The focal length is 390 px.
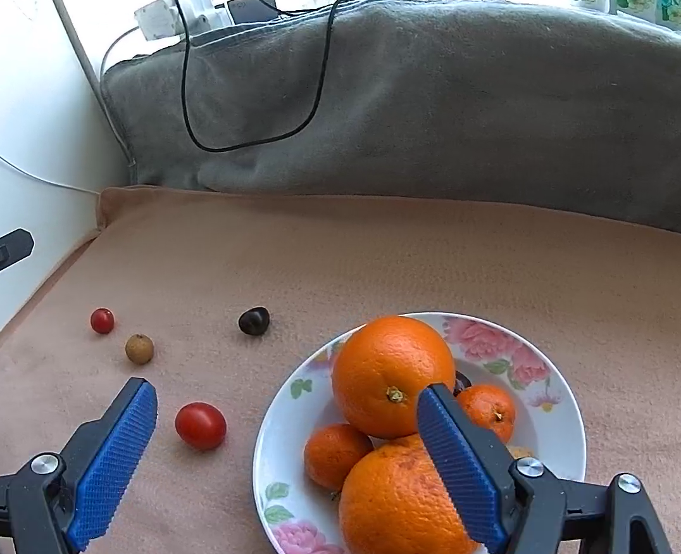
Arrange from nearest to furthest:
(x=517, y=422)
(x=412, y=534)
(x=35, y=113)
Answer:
(x=412, y=534), (x=517, y=422), (x=35, y=113)

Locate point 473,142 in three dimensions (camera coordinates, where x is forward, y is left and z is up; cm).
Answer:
(29.4, -11.1, 10.9)

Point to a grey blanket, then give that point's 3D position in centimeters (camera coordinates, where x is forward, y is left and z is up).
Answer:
[440,104], at (28.0, -8.2, 13.4)

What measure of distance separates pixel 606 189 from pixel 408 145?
18.4 cm

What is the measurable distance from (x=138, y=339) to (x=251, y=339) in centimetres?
10.0

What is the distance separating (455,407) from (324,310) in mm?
212

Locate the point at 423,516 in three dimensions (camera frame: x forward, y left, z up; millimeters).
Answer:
(129, -35, -92)

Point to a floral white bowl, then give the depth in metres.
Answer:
[275, 453], 0.201 metres

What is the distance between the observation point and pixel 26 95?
1.086ft

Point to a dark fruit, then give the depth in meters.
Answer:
(254,321), 0.292 meters

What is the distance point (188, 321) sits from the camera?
1.064 feet

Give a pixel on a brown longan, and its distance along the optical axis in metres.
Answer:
(139,349), 0.290 metres

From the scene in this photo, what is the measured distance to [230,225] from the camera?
1.366ft

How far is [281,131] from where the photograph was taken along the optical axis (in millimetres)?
358

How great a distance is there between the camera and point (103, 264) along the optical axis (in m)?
0.418

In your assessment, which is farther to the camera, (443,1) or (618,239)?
(618,239)

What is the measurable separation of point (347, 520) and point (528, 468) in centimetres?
10.3

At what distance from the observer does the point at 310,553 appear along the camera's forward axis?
15.4cm

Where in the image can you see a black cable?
(185,73)

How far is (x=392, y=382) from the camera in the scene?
6.62 inches

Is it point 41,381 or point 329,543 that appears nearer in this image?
point 329,543

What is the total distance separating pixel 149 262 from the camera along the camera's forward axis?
0.401m
